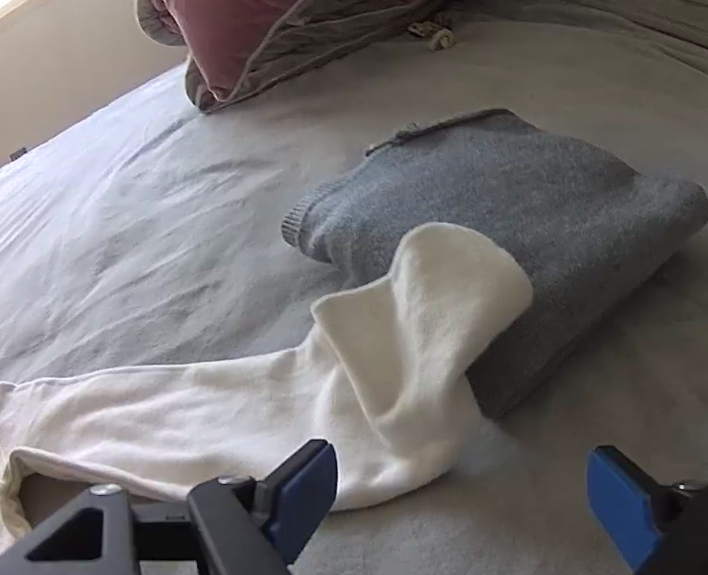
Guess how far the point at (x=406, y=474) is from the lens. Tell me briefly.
The camera sees the point at (x=406, y=474) at a depth of 22.9 centimetres.

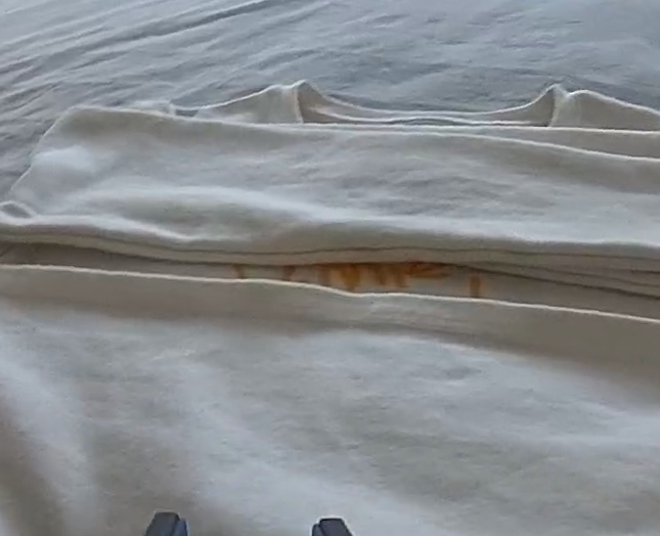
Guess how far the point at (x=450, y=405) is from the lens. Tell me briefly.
The camera sees the point at (x=450, y=405) at a depth of 21.8 centimetres.

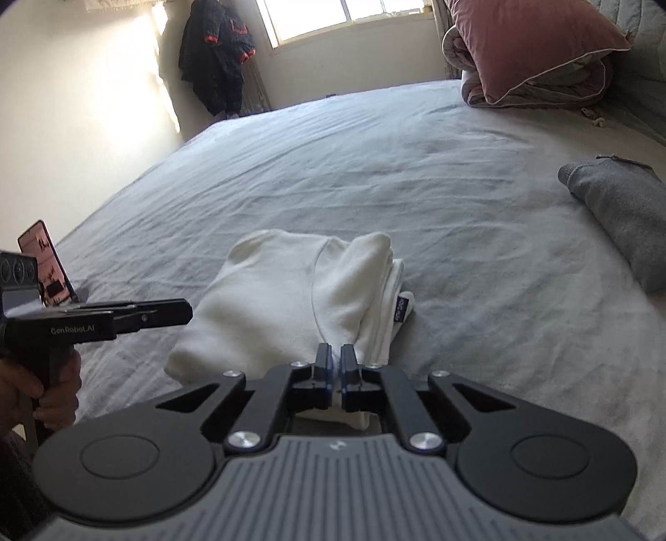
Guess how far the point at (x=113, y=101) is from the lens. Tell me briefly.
The camera sees the point at (x=113, y=101) at a depth of 153.7 centimetres.

